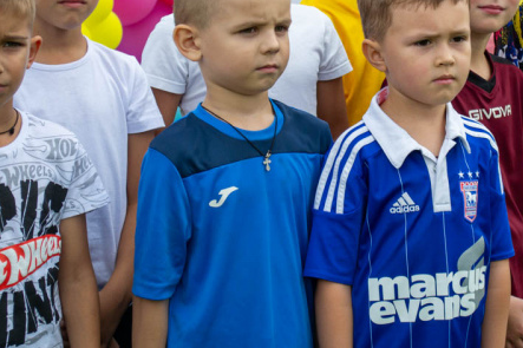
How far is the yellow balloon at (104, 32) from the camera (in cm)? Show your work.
Edge pixels: (82, 30), (123, 30)
Actual size ≈ 18.2 cm
Apparent size = 123 − 82 = 41 px
Focal length ≈ 860 px
Depth = focal length × actual size ÷ apparent size = 860 × 18.2 ÷ 41 = 381.8 cm
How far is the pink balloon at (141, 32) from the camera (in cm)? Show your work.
Edge pixels: (159, 2), (126, 53)
Actual size ≈ 31.5 cm
Apparent size = √((159 − 126)² + (53 − 2)²) = 61 px
Depth = focal length × actual size ÷ apparent size = 860 × 31.5 ÷ 61 = 444.1 cm
